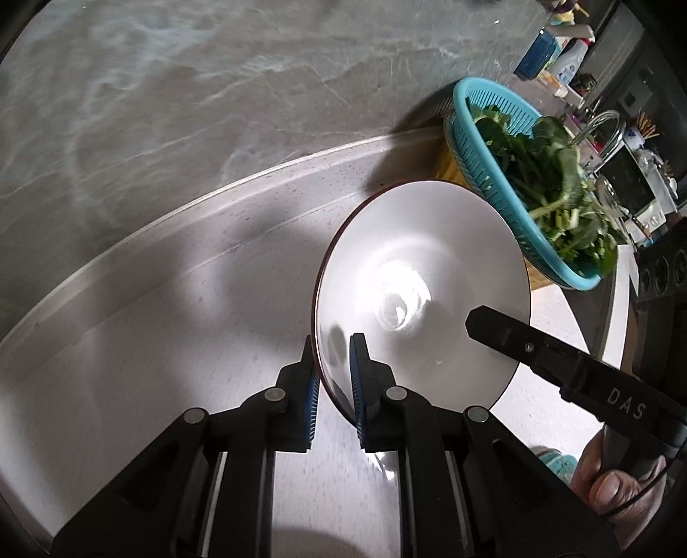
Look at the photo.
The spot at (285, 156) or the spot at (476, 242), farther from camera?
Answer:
spot at (285, 156)
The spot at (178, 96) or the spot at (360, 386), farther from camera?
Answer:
spot at (178, 96)
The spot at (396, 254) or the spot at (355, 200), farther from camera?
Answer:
spot at (355, 200)
